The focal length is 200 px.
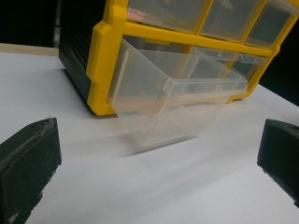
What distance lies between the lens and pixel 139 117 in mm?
209

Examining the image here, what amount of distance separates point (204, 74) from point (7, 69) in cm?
28.1

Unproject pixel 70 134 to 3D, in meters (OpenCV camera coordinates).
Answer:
(-0.088, 0.025, 0.223)

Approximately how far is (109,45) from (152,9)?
64 millimetres

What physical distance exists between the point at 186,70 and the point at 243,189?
0.162 m

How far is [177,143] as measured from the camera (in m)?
0.272

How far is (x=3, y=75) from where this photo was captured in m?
0.272

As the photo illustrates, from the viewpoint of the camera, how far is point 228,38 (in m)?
0.325

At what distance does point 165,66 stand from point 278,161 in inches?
7.30

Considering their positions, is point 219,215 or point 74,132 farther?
point 74,132

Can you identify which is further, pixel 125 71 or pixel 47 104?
pixel 47 104

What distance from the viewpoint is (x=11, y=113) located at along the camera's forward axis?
0.720 feet

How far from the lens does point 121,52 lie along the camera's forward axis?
0.209 meters

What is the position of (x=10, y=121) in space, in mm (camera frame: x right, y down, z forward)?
(-148, 10, 209)

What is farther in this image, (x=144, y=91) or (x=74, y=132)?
(x=74, y=132)

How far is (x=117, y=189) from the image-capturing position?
18.5 cm

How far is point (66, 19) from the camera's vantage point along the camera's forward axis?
27.9 cm
